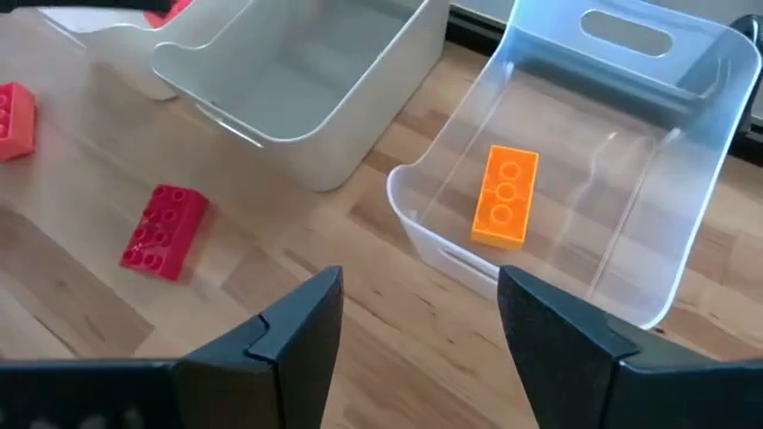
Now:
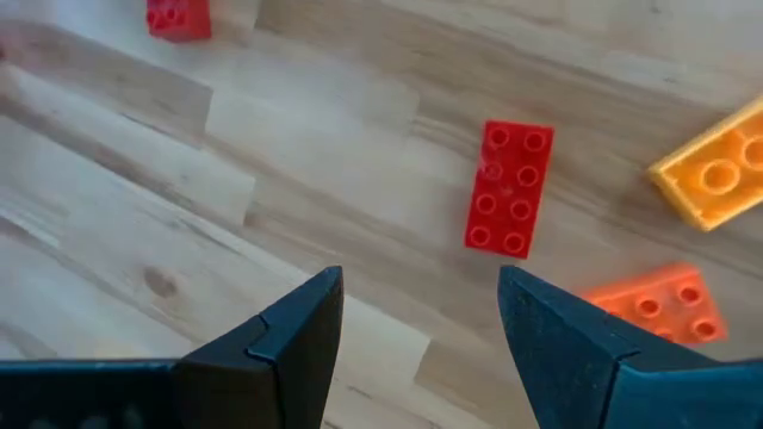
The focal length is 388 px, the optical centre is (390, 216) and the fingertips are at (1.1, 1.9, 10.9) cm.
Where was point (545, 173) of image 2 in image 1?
out of view
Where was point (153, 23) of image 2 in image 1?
[129, 258]
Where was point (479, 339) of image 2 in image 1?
out of view
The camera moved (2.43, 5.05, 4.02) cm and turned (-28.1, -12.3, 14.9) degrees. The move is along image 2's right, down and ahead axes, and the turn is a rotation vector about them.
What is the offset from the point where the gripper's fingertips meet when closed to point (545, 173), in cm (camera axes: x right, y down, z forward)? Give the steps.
Match in image 1: out of view, so can't triangulate
Depth ≈ 20.1 cm
Right of the camera = (x - centre x) × depth / focal length = (545 - 390) × 20.1 / 388 = 8.0 cm
Down from the camera = (y - centre y) × depth / focal length = (173 - 216) × 20.1 / 388 = -2.2 cm
Offset = (right, down, depth) - fingertips = (8.0, -2.2, 20.1) - (1.1, 1.9, 10.9) = (6.9, -4.1, 9.2) cm
If I closed now, would that point be between the fingertips? no
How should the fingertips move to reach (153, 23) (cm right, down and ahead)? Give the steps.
Match in image 1: (129, 258)
Lens distortion: small
Without the rotation = (129, 258) rotated by (28.1, 12.3, -14.9) degrees = (224, 121)
Disparity in y = 121 - 23 = 98 px
Pixels from centre = 121 - 216 = -95 px
Depth = (focal length × move down - pixels from centre × move ahead) / disparity = (388 × 5.05 - (-95) × 4.02) / 98 = (1959.4 - (-381.9)) / 98 = 2341.3 / 98 = 23.9 cm
Right of the camera ≈ -14.8 cm
Down from the camera ≈ -12.1 cm
Offset = (right, down, depth) - fingertips = (-14.8, -12.1, 23.9) - (1.1, 1.9, 10.9) = (-15.9, -14.0, 13.0) cm
If I closed now, would that point be between the fingertips? no
